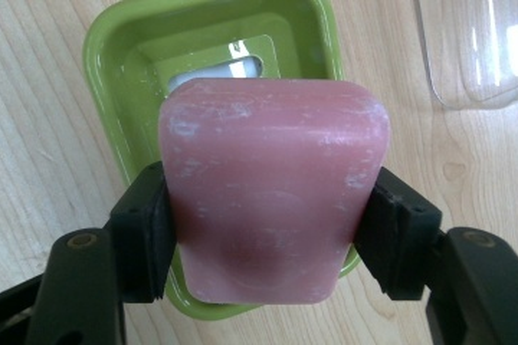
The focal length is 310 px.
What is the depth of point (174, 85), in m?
0.13
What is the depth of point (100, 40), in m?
0.10
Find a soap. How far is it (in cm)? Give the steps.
Location: (274, 187)
Endpoints: (169, 191), (370, 191)
Apparent size = 370 - 169 = 201 px
True size ~ 4.6 cm
Depth = focal length * true size / apparent size = 310 * 4.6 / 201 = 7.1 cm
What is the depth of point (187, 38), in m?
0.12
